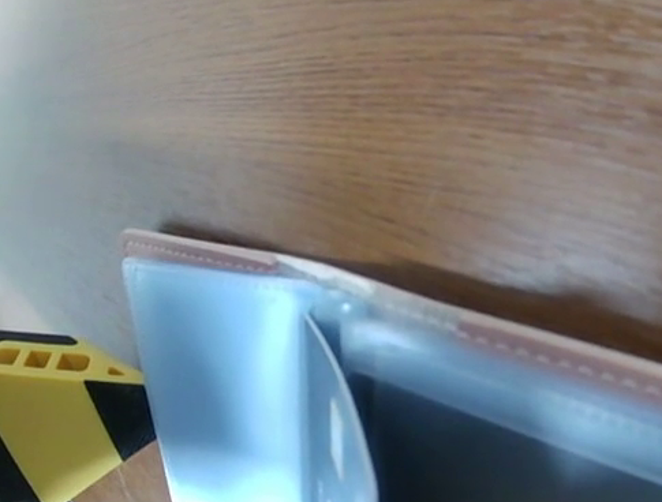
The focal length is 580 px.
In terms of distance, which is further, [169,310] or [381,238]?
[169,310]

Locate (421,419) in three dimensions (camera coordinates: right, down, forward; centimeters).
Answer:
(1.4, 2.6, 8.6)

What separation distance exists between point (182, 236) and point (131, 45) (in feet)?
0.176

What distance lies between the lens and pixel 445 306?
8.3 centimetres

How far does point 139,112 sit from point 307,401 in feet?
0.276

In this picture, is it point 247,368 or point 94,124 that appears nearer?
point 247,368

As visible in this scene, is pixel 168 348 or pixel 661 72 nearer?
pixel 661 72

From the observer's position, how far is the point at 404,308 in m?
0.087

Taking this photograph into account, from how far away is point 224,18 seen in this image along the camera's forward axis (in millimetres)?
108

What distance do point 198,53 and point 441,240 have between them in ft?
0.227

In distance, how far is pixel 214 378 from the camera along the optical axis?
0.122 metres

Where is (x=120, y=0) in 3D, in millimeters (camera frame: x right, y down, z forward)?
(-58, -70, 138)

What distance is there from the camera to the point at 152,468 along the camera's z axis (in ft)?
0.597

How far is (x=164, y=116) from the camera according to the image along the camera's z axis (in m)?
0.129

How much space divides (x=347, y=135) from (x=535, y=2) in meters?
0.038

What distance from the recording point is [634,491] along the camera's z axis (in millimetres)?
63

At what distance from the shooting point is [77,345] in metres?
0.151
